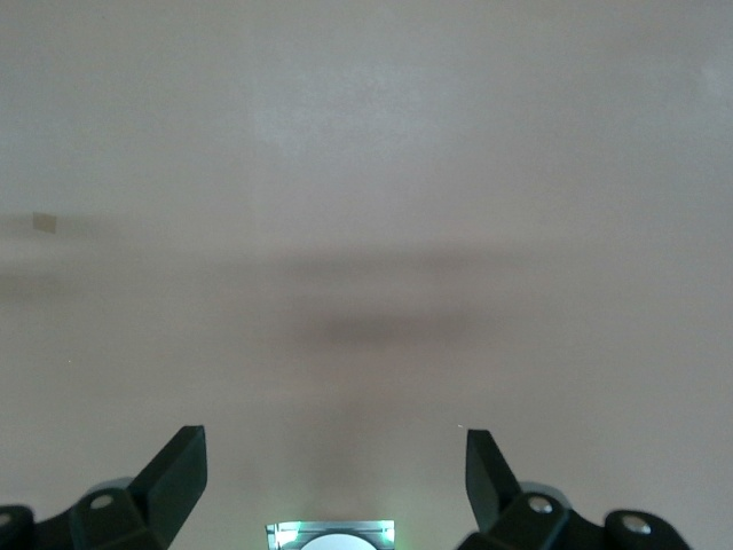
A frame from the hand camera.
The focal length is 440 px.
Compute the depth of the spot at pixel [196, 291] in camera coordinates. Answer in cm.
Maybe 59.1 cm.
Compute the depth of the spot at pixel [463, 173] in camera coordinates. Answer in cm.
Maybe 55.5 cm.
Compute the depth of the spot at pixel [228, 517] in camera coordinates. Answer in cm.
Maybe 67.5 cm.
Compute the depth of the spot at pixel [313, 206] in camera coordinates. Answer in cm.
Maybe 56.4 cm.
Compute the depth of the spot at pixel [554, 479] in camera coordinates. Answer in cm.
Maybe 66.0 cm.
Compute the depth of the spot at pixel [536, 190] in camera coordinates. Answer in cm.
Maybe 56.1 cm.
